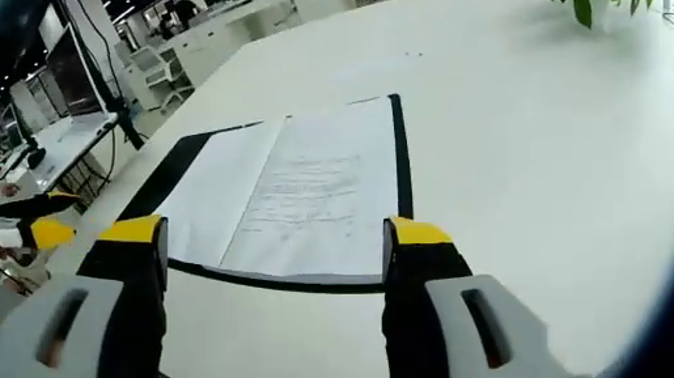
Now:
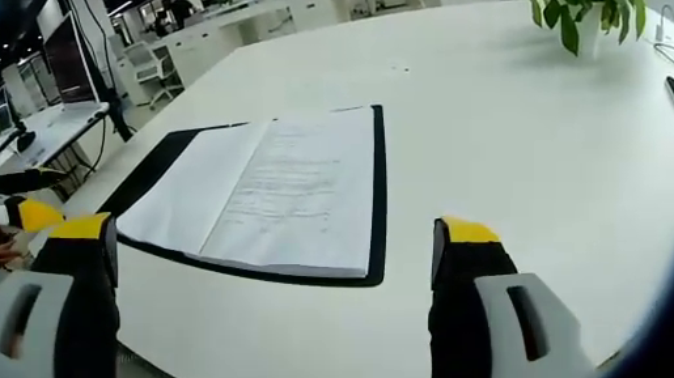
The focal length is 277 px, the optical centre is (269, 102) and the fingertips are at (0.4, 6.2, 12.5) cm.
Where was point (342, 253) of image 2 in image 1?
[369, 259]
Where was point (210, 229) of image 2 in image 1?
[229, 239]
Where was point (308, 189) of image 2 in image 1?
[329, 190]
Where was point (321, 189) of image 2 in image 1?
[342, 189]
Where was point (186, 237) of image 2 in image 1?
[205, 249]
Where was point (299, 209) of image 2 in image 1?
[321, 213]
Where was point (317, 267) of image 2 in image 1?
[343, 275]
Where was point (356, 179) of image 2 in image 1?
[379, 177]
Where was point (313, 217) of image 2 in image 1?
[336, 221]
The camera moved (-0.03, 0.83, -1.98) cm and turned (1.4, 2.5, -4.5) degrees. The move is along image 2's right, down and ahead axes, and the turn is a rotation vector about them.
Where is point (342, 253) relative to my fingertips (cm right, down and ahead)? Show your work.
Same point in image 1: (369, 259)
Lens distortion: too large to triangulate
Depth by eye ≈ 22.4 cm
Right of the camera ≈ 6.9 cm
Down from the camera ≈ 14.1 cm
Offset = (right, down, depth) - fingertips = (6.9, 14.1, 22.4) - (0.4, 6.2, 12.5) = (6.5, 7.9, 9.9) cm
Between the fingers? no
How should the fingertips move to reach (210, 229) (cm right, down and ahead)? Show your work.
Same point in image 1: (229, 239)
Lens distortion: significant, but it mostly cancels in the depth
Without the rotation = (229, 239) rotated by (-1.4, -2.5, 4.5) degrees = (205, 245)
Shift in y = 245 - 229 = 16 px
Pixels from centre = 245 - 102 = 143 px
Depth = (focal length · move down - pixels from centre · move ahead) / shift = (277 · 0.83 - 143 · (-1.98)) / 16 = (229.91 - (-283.14)) / 16 = 513.05 / 16 = 32.1 cm
Right of the camera ≈ -7.5 cm
Down from the camera ≈ 16.2 cm
Offset = (right, down, depth) - fingertips = (-7.5, 16.2, 32.1) - (0.4, 6.2, 12.5) = (-7.9, 10.0, 19.6) cm
Between the fingers? no
